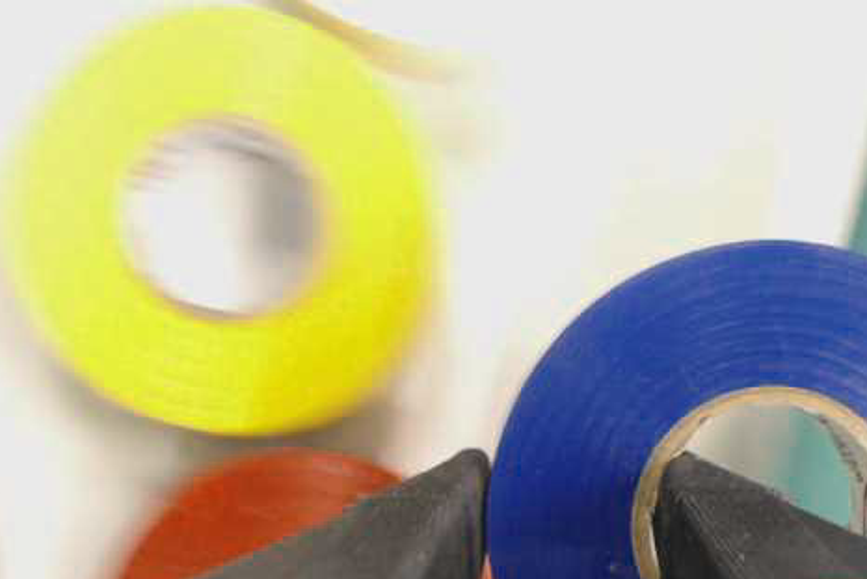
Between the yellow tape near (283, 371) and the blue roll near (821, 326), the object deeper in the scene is the yellow tape.
